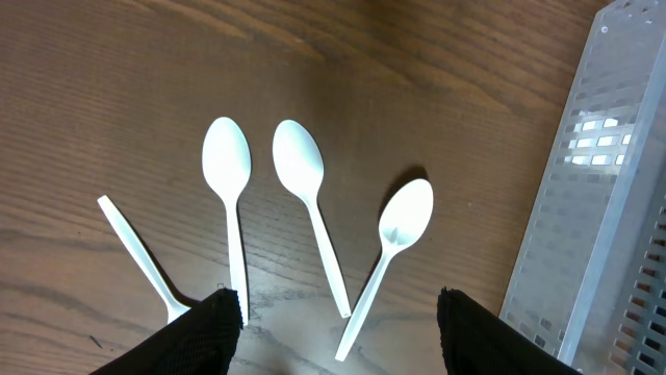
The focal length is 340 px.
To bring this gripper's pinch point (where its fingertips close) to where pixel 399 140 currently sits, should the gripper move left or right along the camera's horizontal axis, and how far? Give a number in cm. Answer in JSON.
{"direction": "right", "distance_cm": 5.3}

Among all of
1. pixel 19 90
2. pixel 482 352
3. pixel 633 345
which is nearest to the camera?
pixel 482 352

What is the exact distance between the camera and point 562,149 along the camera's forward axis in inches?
10.85

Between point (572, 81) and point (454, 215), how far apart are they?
15.2 cm

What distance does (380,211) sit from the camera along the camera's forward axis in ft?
0.921

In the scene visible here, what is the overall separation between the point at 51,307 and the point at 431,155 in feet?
1.083

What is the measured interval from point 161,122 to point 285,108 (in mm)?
97

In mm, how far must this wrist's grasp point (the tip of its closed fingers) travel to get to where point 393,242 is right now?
187

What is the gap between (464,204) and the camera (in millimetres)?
286

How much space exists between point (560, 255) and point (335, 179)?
0.582 feet

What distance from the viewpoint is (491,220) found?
28.9 cm

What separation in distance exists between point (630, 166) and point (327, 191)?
0.206 metres

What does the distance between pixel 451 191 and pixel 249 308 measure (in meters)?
0.195

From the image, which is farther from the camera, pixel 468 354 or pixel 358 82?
pixel 358 82

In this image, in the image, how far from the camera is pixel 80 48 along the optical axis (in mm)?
253

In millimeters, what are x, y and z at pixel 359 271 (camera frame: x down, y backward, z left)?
(70, -283, -20)

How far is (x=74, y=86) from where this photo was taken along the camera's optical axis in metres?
0.255

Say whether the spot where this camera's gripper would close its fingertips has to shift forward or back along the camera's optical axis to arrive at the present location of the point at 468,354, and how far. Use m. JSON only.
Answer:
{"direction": "back", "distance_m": 0.019}

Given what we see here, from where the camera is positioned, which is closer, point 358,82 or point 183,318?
point 183,318

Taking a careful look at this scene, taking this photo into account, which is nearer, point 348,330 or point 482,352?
point 482,352

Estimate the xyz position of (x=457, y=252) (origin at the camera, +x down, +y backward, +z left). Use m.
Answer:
(0.055, -0.289, -0.104)

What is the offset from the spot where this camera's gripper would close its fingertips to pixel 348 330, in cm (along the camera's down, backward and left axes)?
(8.7, -19.1, -1.2)

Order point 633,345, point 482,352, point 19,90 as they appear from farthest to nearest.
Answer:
point 633,345 > point 19,90 > point 482,352

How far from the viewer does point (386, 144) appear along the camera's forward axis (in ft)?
0.907

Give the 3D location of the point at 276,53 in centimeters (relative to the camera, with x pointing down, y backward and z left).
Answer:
(-10.5, -26.4, 4.6)

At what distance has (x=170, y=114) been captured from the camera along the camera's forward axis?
0.262m

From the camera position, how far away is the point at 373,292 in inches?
11.21
